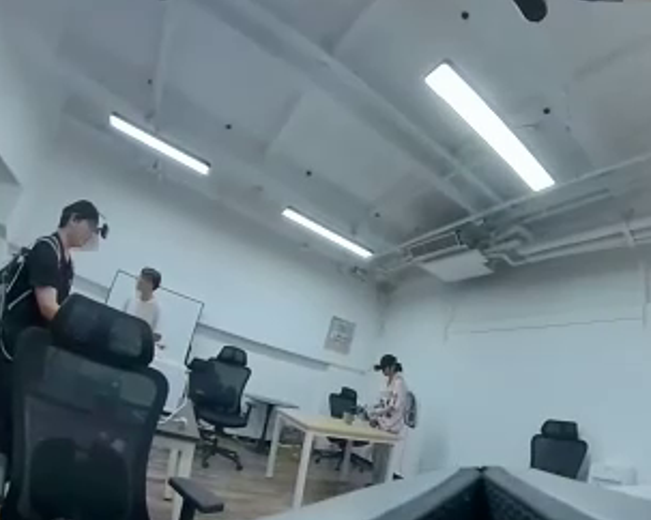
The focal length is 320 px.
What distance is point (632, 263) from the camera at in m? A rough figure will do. About 2.2 metres.
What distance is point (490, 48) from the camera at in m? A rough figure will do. About 2.2 metres.
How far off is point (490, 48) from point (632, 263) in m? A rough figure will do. About 2.4 metres.
